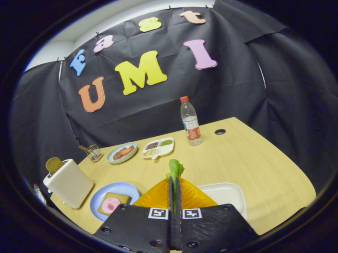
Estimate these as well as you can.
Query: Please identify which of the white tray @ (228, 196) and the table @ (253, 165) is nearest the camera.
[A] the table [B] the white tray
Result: [B] the white tray
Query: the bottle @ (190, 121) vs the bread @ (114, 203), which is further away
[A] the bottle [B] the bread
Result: [A] the bottle
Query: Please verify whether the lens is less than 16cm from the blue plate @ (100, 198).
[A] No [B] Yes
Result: [A] No
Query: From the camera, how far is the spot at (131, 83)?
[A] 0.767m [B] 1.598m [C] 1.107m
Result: [A] 0.767m
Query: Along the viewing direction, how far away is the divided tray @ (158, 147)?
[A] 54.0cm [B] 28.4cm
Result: [A] 54.0cm
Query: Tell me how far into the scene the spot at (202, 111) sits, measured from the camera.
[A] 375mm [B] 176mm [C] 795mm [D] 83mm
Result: [C] 795mm
